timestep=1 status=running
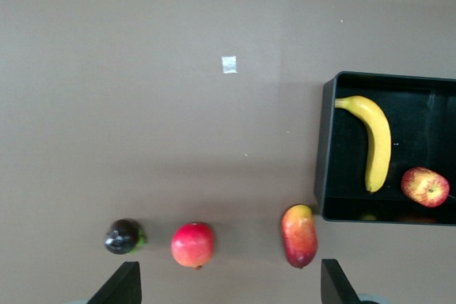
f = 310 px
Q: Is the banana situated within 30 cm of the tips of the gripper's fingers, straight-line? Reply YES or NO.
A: NO
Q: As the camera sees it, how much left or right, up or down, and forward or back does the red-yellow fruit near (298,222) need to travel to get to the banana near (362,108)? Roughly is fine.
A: Right by 11 cm, then up by 21 cm, then back by 2 cm
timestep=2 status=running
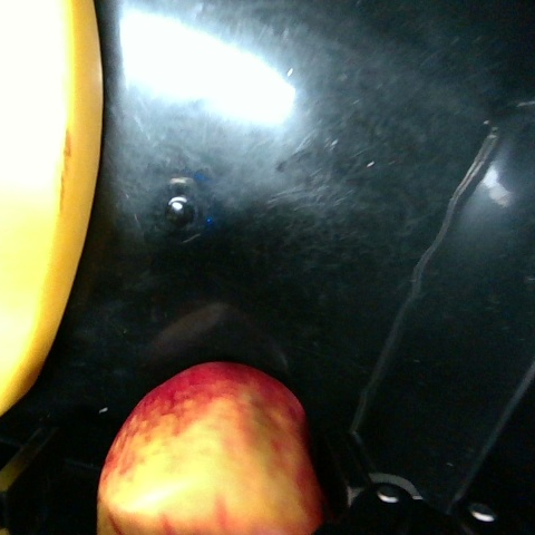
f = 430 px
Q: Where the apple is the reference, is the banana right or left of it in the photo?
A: Left
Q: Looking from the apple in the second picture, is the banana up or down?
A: Up
